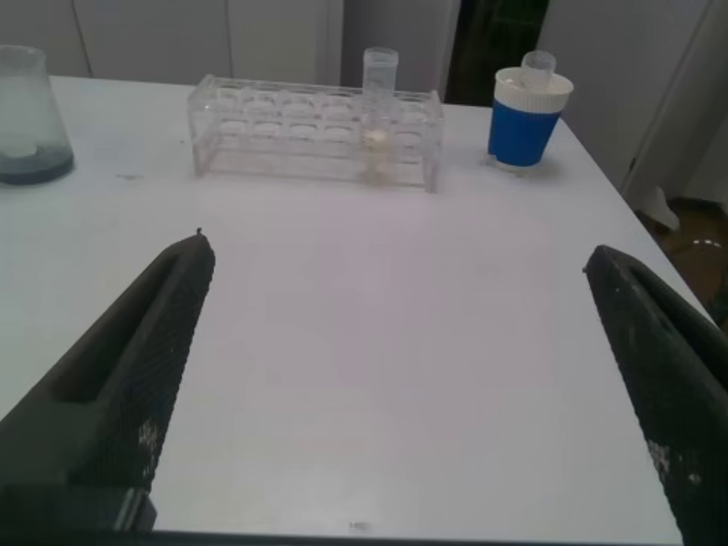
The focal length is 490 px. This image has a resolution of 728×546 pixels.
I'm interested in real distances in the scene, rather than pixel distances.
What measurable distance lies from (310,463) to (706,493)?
0.703 ft

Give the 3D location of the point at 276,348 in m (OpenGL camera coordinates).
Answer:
(-0.057, -0.049, -0.322)

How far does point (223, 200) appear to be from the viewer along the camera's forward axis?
17.83 inches

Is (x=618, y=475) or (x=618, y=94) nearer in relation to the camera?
(x=618, y=475)

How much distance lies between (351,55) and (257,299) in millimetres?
1163

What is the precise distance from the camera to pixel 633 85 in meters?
1.458

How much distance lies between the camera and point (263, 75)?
4.220ft

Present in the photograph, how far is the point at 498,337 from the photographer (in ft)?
1.123

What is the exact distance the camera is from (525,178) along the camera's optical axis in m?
0.527

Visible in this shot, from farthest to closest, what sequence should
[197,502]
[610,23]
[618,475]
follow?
[610,23]
[618,475]
[197,502]

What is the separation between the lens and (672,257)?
64.36 inches

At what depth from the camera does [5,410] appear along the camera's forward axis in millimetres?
273

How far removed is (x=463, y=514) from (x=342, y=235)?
0.243 metres

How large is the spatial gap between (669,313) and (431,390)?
0.218 m

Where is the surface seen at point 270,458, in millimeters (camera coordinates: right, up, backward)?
(-50, -100, -263)

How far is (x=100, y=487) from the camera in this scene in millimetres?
70

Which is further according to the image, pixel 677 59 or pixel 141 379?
pixel 677 59

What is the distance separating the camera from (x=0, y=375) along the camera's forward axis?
29.0cm

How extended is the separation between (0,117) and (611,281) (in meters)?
0.482

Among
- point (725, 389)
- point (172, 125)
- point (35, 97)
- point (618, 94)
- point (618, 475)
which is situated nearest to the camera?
point (725, 389)

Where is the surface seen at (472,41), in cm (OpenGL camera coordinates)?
(61.6, 131.5, -280.6)

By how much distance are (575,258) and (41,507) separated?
16.65 inches
